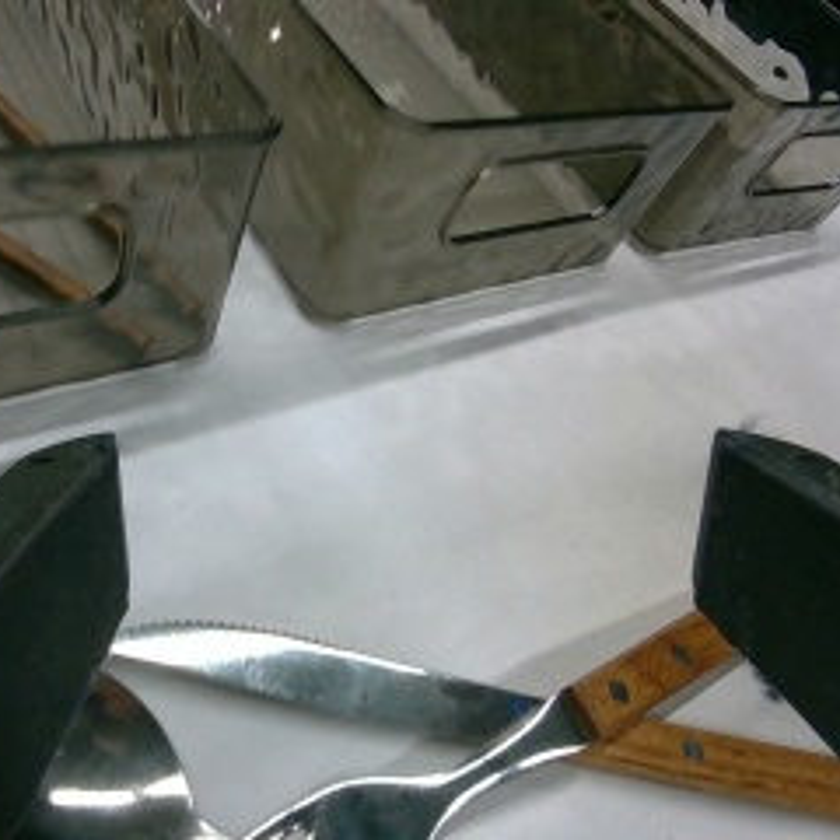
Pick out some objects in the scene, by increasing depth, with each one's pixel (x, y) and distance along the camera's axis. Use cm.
1. metal spoon: [113, 771], 14.9 cm
2. clear gray plastic bin: [425, 148], 19.5 cm

